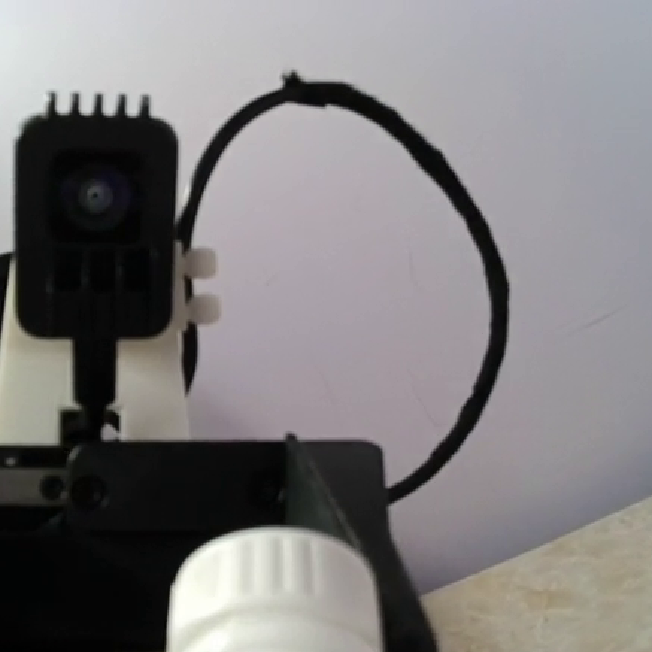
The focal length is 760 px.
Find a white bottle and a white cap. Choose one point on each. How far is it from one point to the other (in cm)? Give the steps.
White bottle: pixel (275, 634), depth ≈ 8.7 cm
White cap: pixel (275, 570), depth ≈ 9.5 cm
Offset across the image ≈ 0.6 cm
Depth offset = 9.5 − 8.7 = 0.8 cm
Distance = √(offset across the image² + depth offset²) = √(0.6² + 0.8²) = 1.0 cm
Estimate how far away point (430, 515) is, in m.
0.750
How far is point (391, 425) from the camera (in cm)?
73.5
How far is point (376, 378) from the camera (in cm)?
72.8
